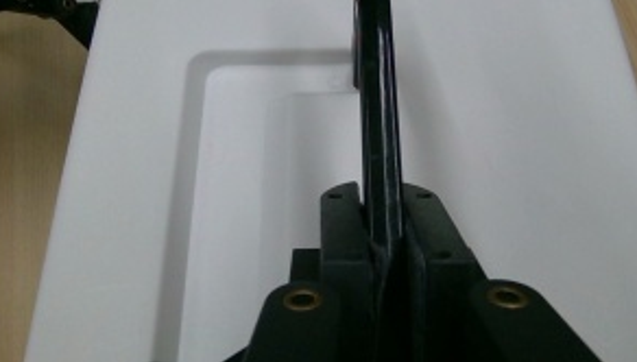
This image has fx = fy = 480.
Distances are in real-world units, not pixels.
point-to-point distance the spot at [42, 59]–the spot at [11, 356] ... 8.7 inches
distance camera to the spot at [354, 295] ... 2.9 inches
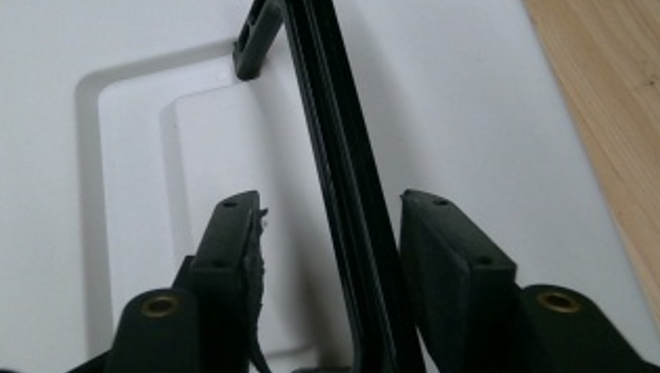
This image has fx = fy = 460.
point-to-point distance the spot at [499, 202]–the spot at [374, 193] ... 2.4 inches
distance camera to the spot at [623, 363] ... 2.2 inches
